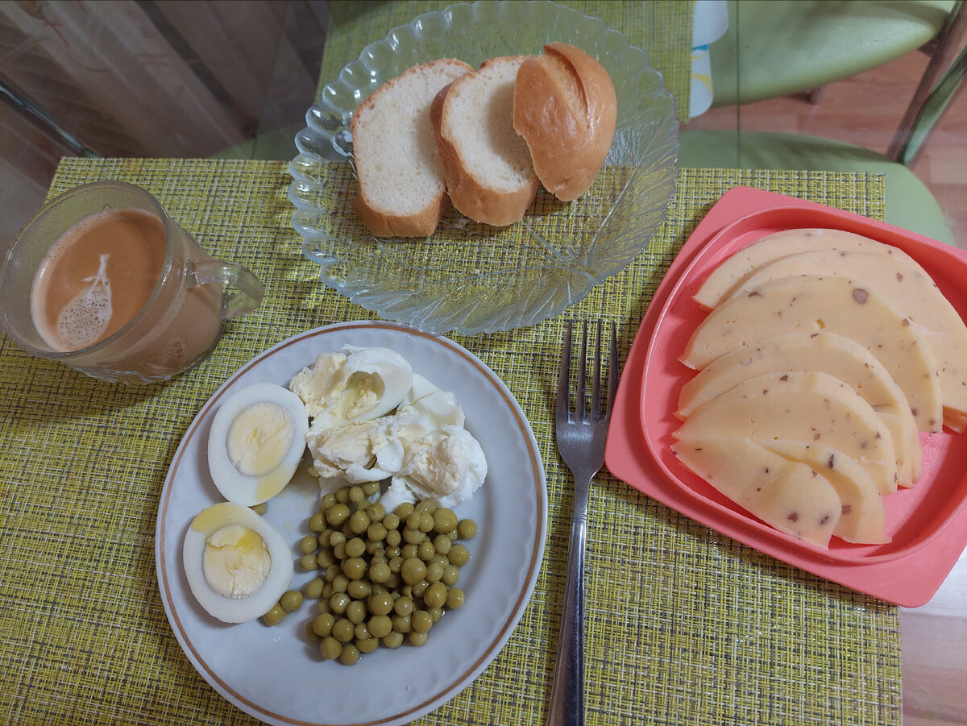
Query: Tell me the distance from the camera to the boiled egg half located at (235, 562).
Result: Roughly 0.329 meters
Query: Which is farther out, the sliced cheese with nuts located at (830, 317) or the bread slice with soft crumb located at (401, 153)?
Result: The bread slice with soft crumb
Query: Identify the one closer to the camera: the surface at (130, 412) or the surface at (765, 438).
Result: The surface at (765, 438)
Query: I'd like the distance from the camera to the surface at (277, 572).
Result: Roughly 0.329 meters
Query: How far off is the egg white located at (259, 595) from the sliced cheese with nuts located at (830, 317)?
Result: Roughly 0.280 meters
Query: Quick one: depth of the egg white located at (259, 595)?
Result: Roughly 0.325 meters
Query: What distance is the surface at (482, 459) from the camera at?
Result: Roughly 0.337 meters
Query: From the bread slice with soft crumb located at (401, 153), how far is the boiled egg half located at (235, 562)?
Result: Roughly 0.226 meters
